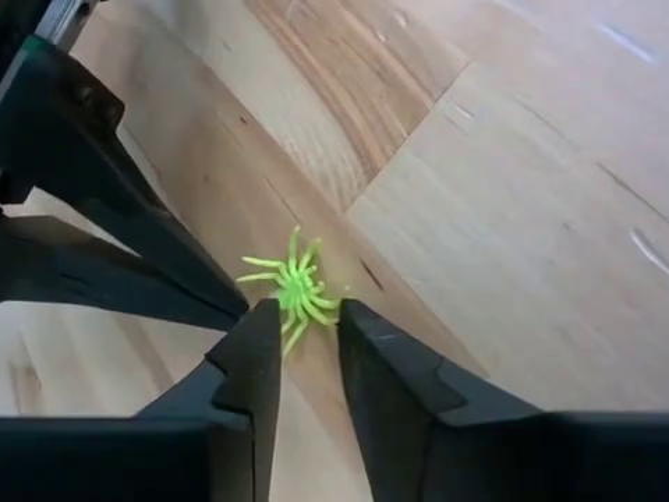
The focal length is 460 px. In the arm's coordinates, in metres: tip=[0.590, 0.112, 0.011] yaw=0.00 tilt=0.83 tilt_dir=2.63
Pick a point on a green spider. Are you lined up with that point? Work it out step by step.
Green spider: pixel (300, 287)
Where the gripper would land if it went straight down: (333, 326)
Error right in the picture ~ -0.010 m
Error up in the picture ~ 0.009 m
Picture right, in the arm's axes = (cos(yaw), sin(yaw)) = (cos(0.00), sin(0.00)) = (1.000, 0.000)
Picture up, in the arm's axes = (-sin(yaw), cos(yaw)) = (0.000, 1.000)
Move = error right * picture right + error up * picture up = -0.010 * (1.000, 0.000) + 0.009 * (0.000, 1.000) = (-0.010, 0.009) m
New position = tip + move = (0.590, 0.112) + (-0.010, 0.009) = (0.580, 0.121) m
Distance to move = sqrt((-0.010)**2 + 0.009**2) = 0.013 m
Lined up (within 0.02 m)? 0.013 < 0.02, so yes
